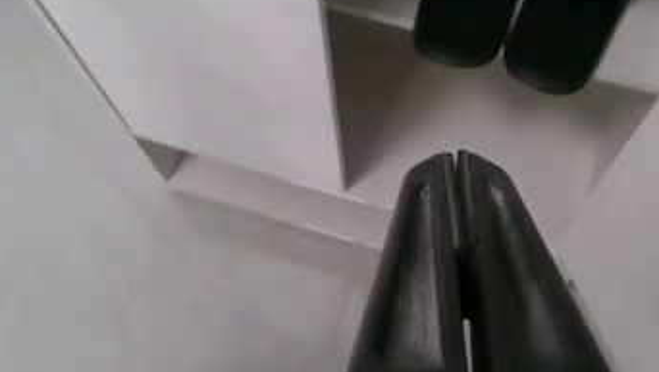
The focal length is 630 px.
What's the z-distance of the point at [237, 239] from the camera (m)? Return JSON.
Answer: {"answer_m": 0.872}
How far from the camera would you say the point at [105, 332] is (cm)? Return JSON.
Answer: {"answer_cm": 86.1}
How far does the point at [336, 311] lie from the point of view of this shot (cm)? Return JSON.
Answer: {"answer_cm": 82.4}
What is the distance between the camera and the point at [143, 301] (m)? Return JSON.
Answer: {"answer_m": 0.868}
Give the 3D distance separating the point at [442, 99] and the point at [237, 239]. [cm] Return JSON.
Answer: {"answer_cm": 33.4}
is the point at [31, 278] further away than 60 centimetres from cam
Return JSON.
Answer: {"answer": true}
